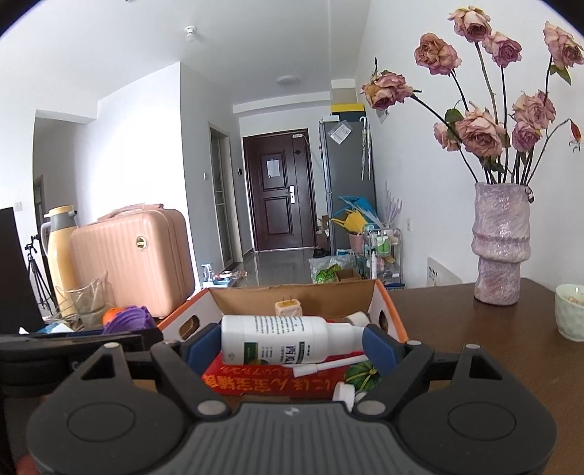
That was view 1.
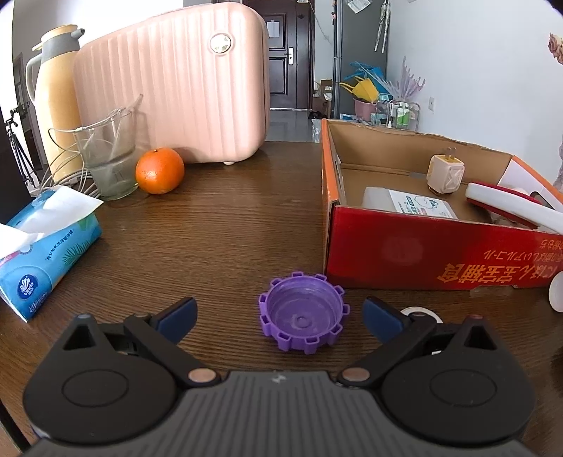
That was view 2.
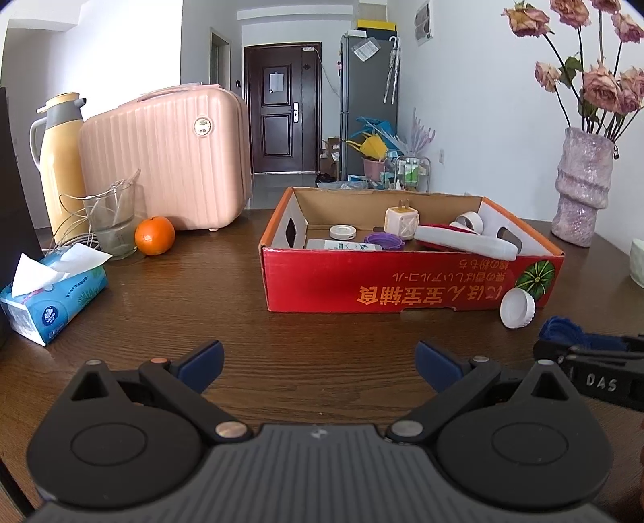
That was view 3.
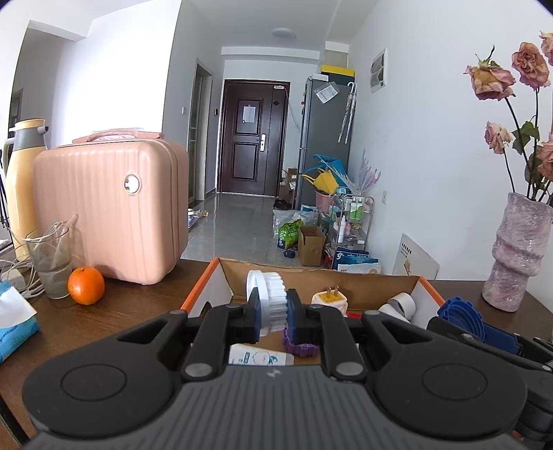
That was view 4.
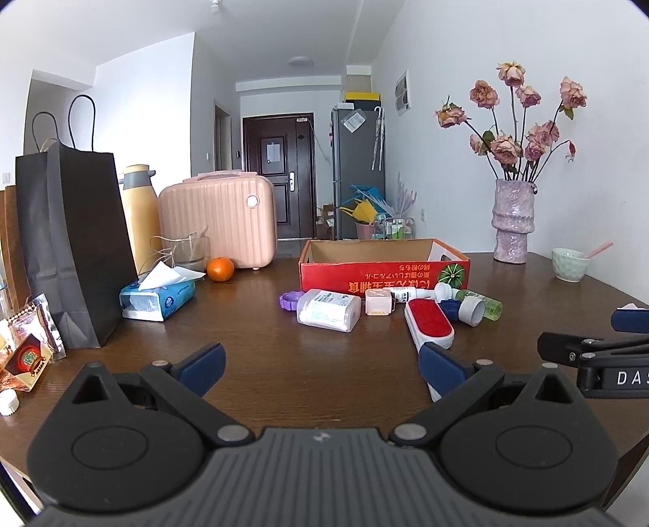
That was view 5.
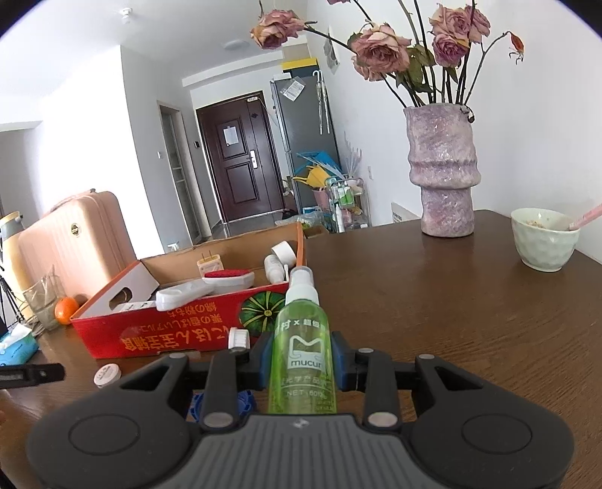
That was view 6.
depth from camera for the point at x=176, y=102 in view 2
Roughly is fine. 0.3 m
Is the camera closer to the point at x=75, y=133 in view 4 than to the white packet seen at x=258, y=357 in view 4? no
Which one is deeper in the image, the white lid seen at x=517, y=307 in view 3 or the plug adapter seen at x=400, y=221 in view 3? the plug adapter
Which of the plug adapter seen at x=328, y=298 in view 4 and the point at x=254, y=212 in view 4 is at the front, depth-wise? the plug adapter seen at x=328, y=298 in view 4
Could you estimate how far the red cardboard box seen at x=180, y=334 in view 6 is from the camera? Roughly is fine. 0.3 m
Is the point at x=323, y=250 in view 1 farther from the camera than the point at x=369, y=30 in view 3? yes
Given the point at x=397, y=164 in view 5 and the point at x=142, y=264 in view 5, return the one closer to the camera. the point at x=142, y=264 in view 5
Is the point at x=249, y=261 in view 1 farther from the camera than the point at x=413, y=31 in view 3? yes
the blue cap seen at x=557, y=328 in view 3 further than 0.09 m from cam yes
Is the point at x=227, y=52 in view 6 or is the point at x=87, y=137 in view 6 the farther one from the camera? the point at x=227, y=52 in view 6
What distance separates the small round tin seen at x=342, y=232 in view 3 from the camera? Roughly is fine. 0.5 m
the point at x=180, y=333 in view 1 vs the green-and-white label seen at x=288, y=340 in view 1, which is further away the point at x=180, y=333 in view 1
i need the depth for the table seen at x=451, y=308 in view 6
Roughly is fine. 0.3 m
